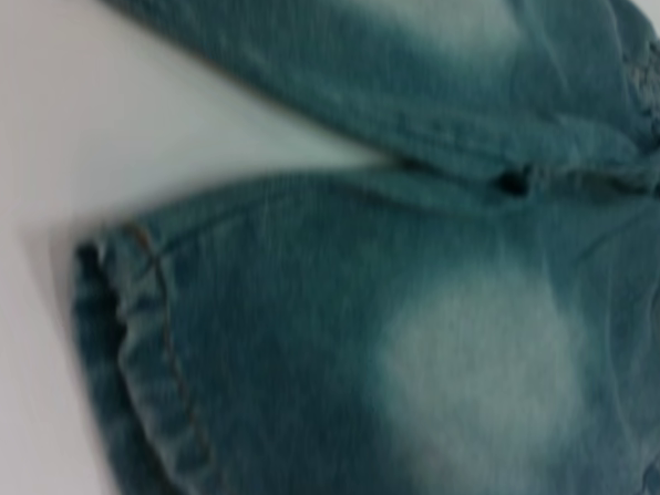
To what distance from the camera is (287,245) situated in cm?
22.7

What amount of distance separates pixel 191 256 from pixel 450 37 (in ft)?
0.68

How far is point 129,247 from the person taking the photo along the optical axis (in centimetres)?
17.2

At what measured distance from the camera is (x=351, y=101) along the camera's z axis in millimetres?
262

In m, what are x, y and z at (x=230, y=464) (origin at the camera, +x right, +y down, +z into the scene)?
(-0.028, 0.062, 0.191)

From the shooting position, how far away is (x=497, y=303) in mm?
319

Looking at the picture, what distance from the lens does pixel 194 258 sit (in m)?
0.19

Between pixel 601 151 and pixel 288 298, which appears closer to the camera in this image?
pixel 288 298

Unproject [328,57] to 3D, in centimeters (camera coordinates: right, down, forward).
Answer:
(-0.1, -7.4, 26.4)

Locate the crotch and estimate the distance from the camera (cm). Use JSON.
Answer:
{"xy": [514, 182], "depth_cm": 32.8}

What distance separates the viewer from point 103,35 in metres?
0.19

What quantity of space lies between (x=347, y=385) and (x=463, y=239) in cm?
10.7

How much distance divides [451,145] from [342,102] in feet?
0.18

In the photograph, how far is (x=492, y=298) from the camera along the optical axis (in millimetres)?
316

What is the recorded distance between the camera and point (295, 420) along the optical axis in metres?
0.21

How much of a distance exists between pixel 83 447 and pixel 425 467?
0.448ft

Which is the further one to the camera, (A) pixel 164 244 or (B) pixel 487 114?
(B) pixel 487 114

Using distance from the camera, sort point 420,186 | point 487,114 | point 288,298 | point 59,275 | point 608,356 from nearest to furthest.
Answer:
point 59,275, point 288,298, point 420,186, point 487,114, point 608,356
